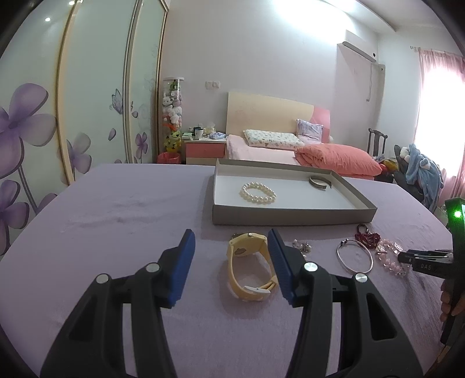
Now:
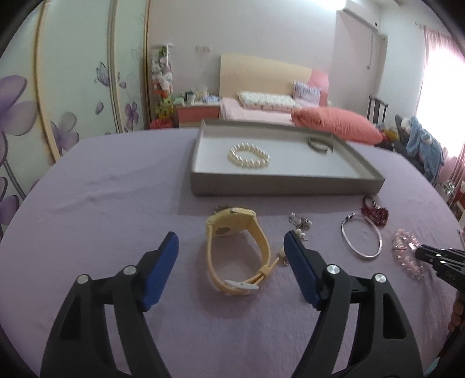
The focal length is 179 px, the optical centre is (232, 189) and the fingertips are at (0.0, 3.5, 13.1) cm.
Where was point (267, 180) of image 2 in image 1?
[274, 213]
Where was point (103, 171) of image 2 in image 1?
[129, 196]
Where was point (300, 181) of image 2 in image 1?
[302, 213]
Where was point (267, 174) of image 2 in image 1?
[273, 208]
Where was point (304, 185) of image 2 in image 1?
[305, 216]
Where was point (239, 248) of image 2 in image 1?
[253, 266]
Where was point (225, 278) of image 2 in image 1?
[244, 285]
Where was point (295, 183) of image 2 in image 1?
[297, 215]
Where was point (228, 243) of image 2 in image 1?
[244, 262]
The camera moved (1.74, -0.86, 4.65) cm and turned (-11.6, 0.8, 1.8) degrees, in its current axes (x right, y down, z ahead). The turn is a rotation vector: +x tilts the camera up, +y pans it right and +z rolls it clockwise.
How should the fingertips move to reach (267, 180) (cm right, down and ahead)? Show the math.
In image 1: (274, 213)
Lens distortion: small
Corrected for the turn = (274, 213) rotated by (11.6, -0.8, -1.8) degrees = (271, 175)
Disparity in y = 175 - 180 = -5 px, too small to triangulate
Estimated depth ~ 21.1 cm
Right of the camera = (x - centre x) * depth / focal length = (267 - 232) * 21.1 / 179 = 4.1 cm
Down from the camera = (y - centre y) * depth / focal length = (180 - 189) * 21.1 / 179 = -1.1 cm
Offset = (right, down, depth) - fingertips = (4.1, -1.1, 21.1) - (0.0, 3.5, 13.1) = (4.1, -4.6, 8.0) cm
Would closing now pinch that exact spot? no
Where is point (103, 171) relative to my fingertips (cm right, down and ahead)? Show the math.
In image 1: (129, 196)
Lens distortion: too large to triangulate
Estimated depth ~ 25.3 cm
Right of the camera ~ -22.6 cm
Down from the camera ~ -3.3 cm
Offset = (right, down, depth) - fingertips = (-22.6, -3.3, 25.3) - (0.0, 3.5, 13.1) = (-22.6, -6.8, 12.2) cm
Would closing now pinch that exact spot? no
